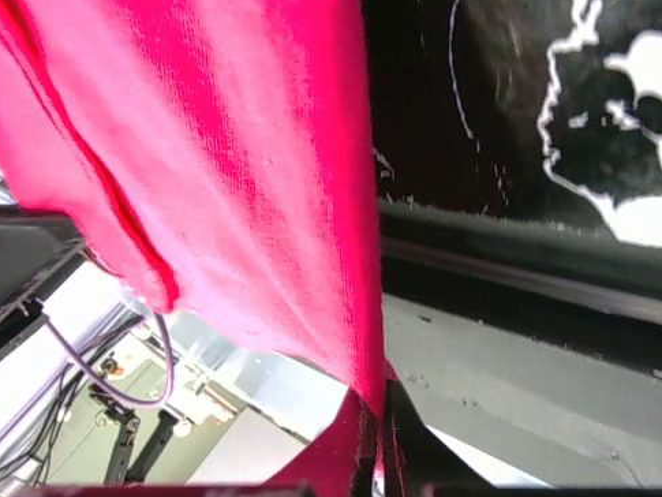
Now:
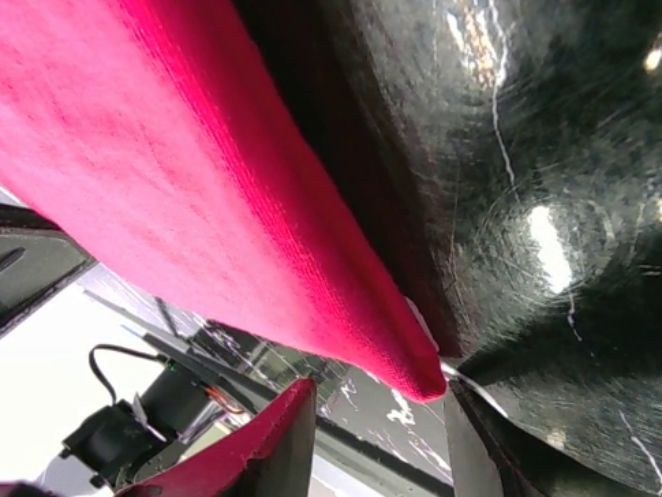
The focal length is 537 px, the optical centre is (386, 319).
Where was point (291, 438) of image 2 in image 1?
on the gripper
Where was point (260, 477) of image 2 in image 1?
on the gripper
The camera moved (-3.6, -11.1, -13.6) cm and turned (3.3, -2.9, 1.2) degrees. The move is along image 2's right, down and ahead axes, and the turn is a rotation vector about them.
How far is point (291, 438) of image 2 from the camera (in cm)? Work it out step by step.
Same point in image 1: it moves with the camera, so can't triangulate
Estimated depth ~ 11.1 cm
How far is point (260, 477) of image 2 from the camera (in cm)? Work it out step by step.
Same point in image 1: it moves with the camera, so can't triangulate
Estimated depth ~ 8.4 cm
